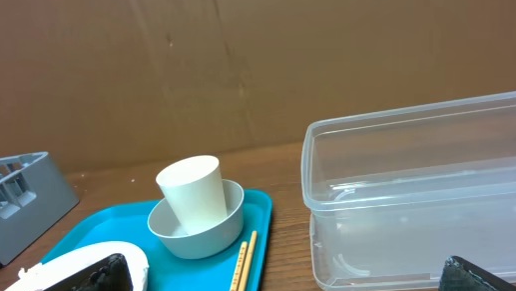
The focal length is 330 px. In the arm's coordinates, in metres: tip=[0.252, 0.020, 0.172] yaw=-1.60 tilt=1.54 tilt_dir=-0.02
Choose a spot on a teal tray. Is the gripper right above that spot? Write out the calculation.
Teal tray: pixel (190, 283)
Where the gripper would land: below the image
Error right in the image ≈ -0.141 m
Error up in the image ≈ 0.180 m
Image right, in the arm's axes = (cos(yaw), sin(yaw)) = (cos(-1.60), sin(-1.60)) = (-0.029, -1.000)
Image up, in the arm's axes = (-sin(yaw), cos(yaw)) = (1.000, -0.029)
Move = error right * image right + error up * image up = -0.141 * (-0.029, -1.000) + 0.180 * (1.000, -0.029) = (0.184, 0.136) m
Target = tip + move = (0.252, 0.020) + (0.184, 0.136) = (0.436, 0.156) m
Length of the move = sqrt(0.184^2 + 0.136^2) = 0.229 m
Lined up (within 0.02 m)? 0.229 >= 0.02, so no
